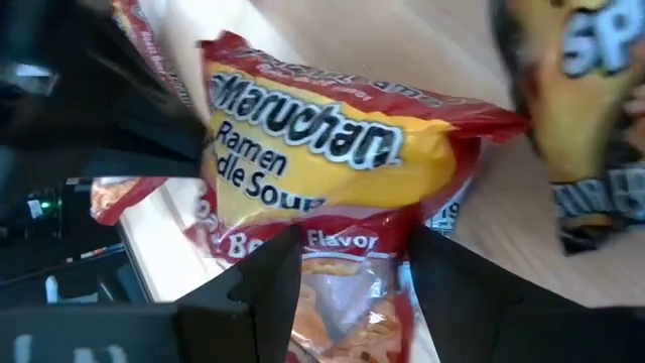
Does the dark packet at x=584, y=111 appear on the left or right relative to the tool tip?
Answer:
That's right.
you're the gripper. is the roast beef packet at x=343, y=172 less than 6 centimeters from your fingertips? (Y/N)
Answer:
Y
